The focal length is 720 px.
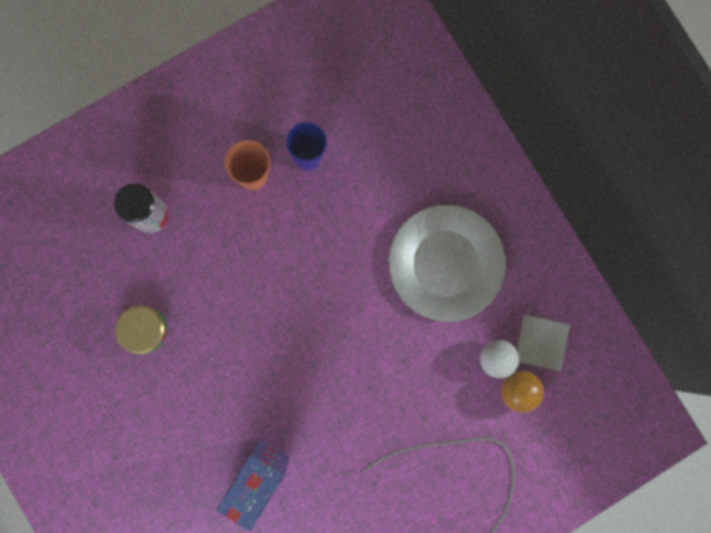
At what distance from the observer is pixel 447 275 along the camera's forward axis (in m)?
1.307

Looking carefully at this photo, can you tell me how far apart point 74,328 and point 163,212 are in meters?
0.263

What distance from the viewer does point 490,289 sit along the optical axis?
4.259 ft

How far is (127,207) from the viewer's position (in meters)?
1.171

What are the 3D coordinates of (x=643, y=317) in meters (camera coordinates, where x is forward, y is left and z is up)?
(1.628, -0.651, -0.116)

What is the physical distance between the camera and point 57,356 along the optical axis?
1260 millimetres

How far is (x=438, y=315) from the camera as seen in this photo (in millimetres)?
1287

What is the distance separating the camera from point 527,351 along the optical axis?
1.302 m

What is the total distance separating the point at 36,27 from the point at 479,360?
1.743 m

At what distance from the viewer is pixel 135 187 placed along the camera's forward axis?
3.855 feet

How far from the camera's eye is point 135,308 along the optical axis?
1.241 meters

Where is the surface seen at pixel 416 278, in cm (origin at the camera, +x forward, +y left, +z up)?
(130.3, -11.1, -2.3)

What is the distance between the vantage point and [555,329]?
130.9 cm

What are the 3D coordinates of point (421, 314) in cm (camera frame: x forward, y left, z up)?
(128.4, -11.8, -8.6)

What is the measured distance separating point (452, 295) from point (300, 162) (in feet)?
1.187
